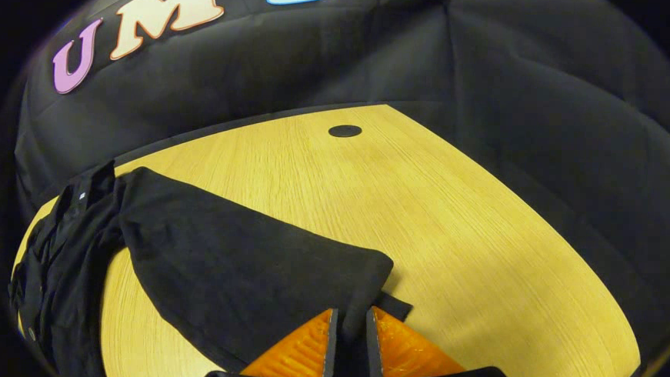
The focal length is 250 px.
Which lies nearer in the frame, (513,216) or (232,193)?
(513,216)

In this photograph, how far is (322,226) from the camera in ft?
0.688

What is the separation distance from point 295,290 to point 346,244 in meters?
0.055

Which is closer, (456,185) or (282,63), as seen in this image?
(456,185)

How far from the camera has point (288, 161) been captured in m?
0.313

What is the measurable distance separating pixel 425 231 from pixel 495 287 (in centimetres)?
7.7

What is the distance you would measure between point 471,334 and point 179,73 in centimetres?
81.6

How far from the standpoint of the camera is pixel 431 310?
133mm

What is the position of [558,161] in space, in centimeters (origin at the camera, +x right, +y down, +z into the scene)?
(54.8, -11.1, 45.0)

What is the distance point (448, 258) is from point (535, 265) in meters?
0.082

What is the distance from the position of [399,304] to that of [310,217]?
116mm

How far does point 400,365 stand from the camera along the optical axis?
69mm

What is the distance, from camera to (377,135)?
36.7 cm

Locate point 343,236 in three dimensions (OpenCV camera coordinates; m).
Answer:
(0.007, 0.042, 0.196)

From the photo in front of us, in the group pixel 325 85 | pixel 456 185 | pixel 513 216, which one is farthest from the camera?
pixel 325 85

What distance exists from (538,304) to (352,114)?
441 millimetres

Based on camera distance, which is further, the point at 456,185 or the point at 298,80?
the point at 298,80

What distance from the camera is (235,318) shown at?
0.433 ft

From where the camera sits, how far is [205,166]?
1.108ft

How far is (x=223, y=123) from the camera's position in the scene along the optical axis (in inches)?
26.11

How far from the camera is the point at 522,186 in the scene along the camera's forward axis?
0.581 m

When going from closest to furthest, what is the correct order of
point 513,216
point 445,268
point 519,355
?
point 519,355 → point 445,268 → point 513,216

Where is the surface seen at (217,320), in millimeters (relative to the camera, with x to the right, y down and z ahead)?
(-78, 92, 129)
